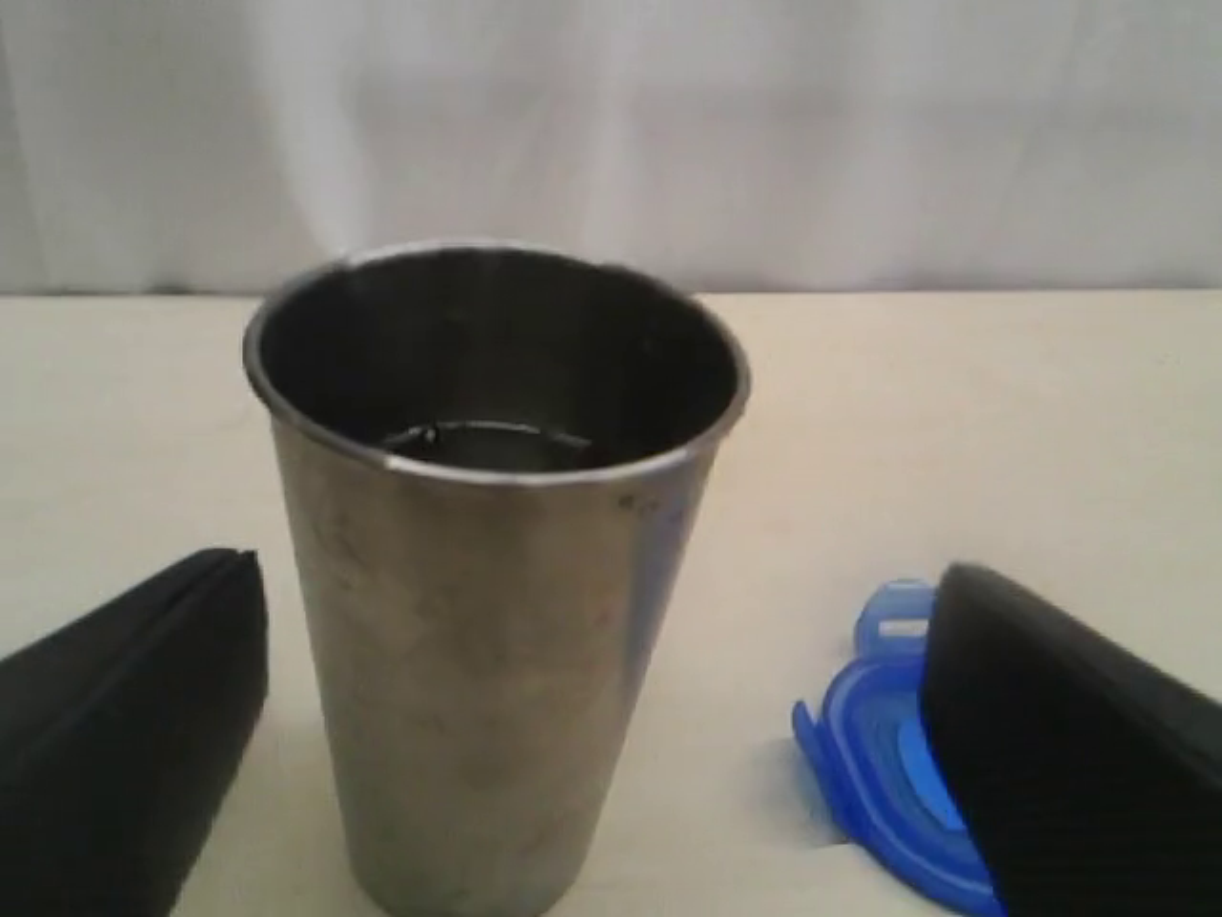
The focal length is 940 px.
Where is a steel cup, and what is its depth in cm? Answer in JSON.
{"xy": [468, 669], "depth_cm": 16.1}
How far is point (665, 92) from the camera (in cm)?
48.1
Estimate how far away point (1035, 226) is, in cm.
59.1
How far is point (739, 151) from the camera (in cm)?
51.1
